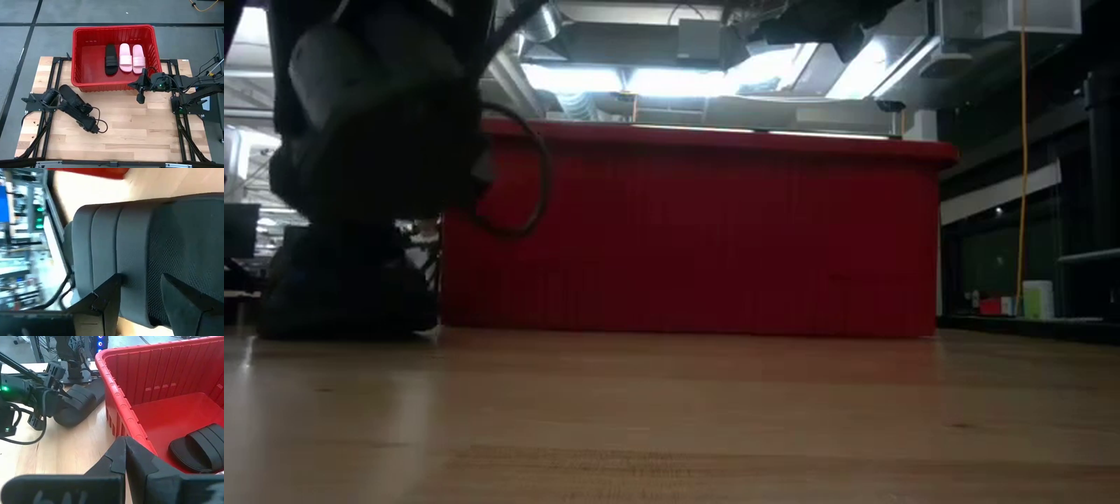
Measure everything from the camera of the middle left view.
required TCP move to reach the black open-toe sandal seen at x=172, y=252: 2.3 centimeters right; 2.2 centimeters up; 0.1 centimeters back
